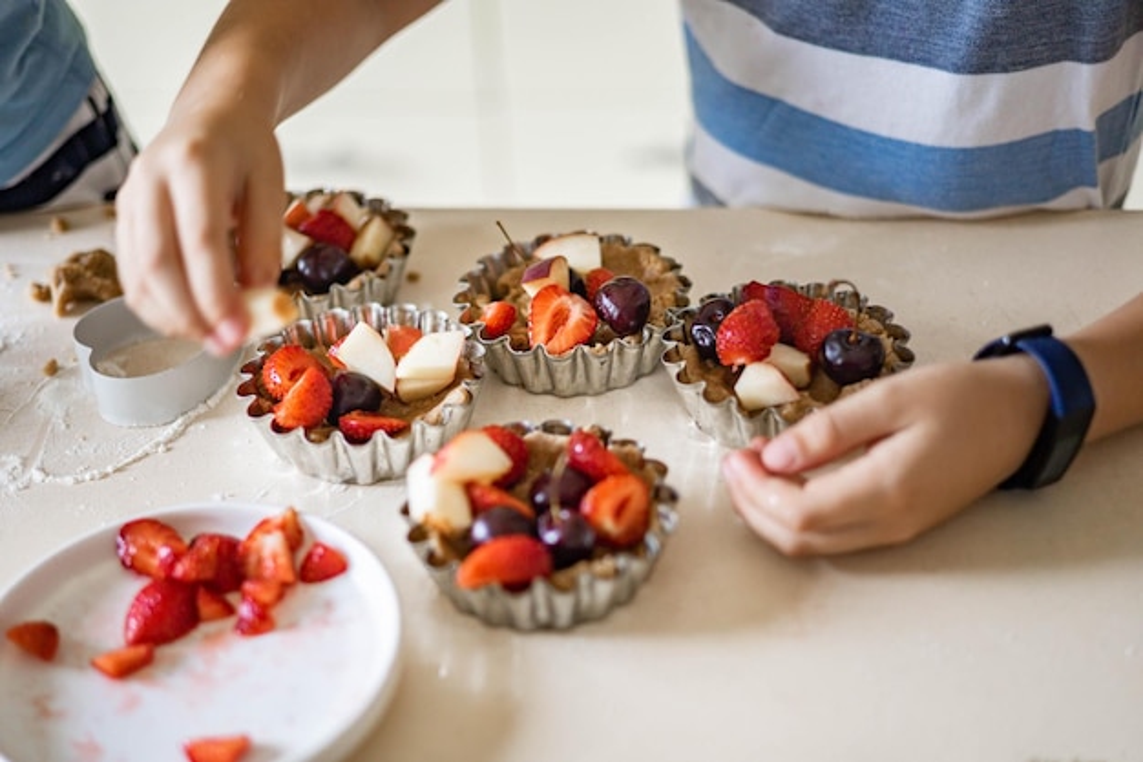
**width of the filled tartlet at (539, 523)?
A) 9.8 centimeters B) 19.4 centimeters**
A

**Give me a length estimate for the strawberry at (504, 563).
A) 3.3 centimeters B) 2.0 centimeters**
A

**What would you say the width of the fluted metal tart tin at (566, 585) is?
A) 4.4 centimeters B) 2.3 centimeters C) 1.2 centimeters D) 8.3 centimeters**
D

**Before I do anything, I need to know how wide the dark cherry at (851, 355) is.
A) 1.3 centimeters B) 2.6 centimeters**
B

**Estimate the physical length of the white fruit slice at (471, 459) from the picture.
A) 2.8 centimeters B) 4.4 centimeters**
A

